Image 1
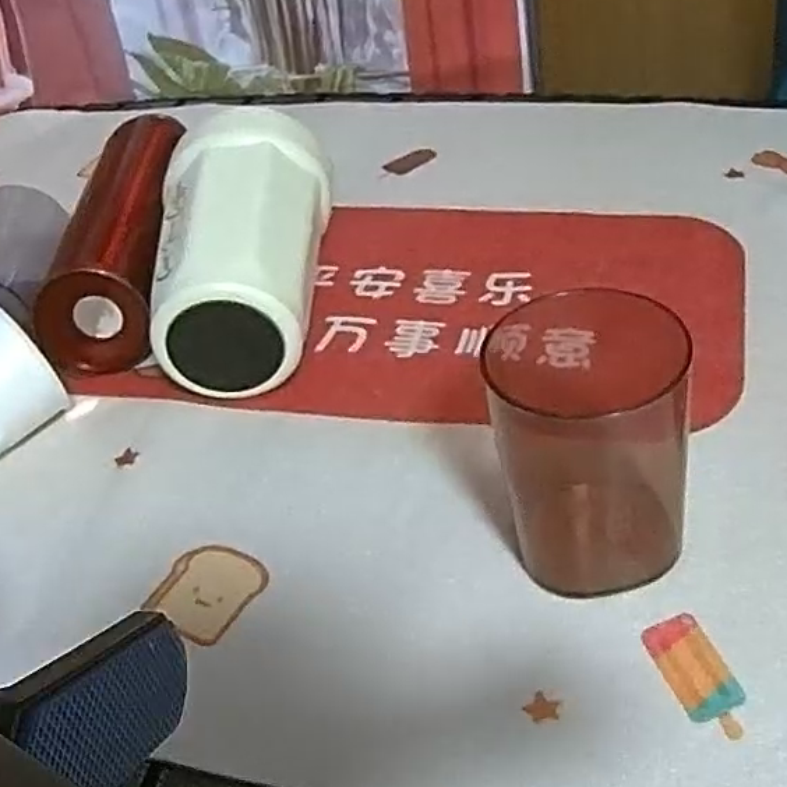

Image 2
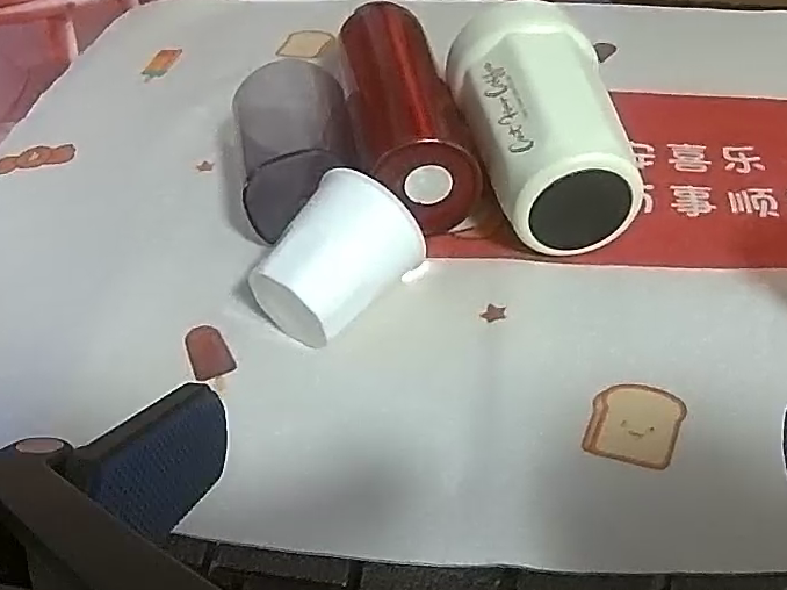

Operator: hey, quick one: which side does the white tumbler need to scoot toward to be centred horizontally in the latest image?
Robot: left
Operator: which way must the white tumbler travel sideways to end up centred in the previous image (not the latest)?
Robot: right
